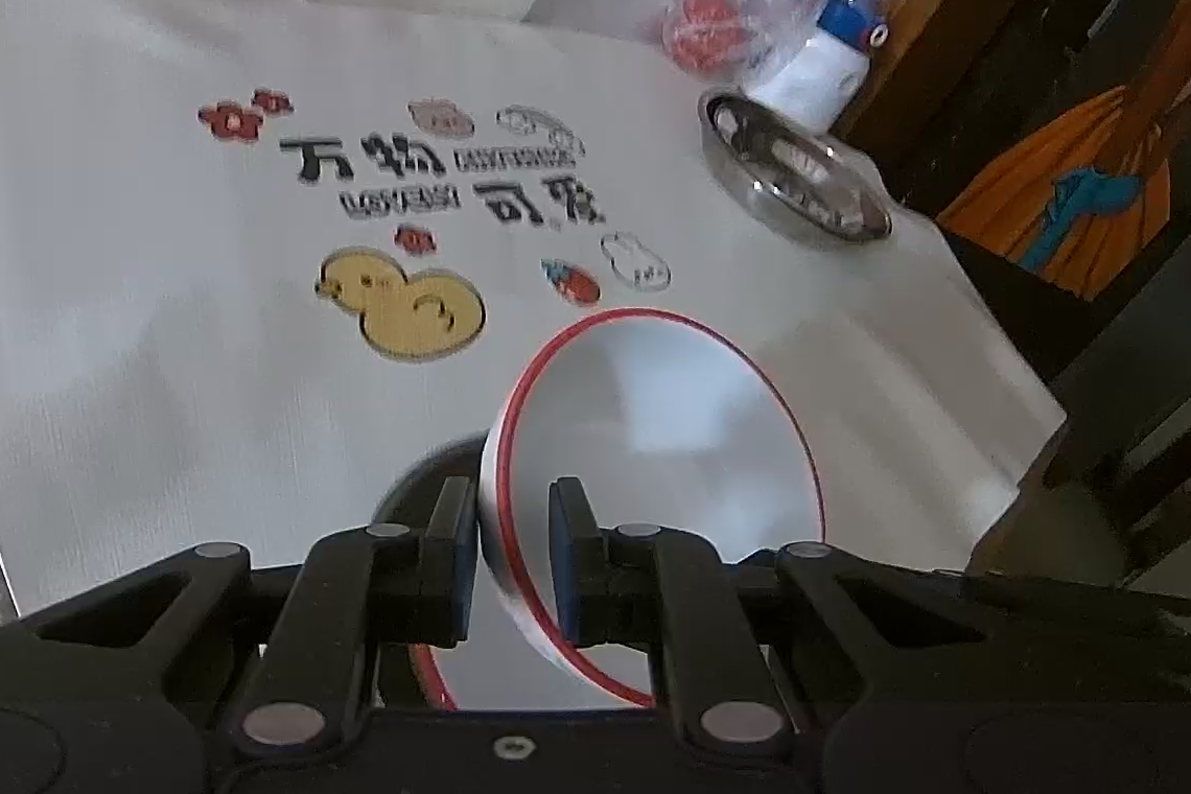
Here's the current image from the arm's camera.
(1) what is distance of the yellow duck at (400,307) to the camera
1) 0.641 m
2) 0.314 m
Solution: 2)
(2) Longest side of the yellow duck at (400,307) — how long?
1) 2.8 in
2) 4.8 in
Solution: 1)
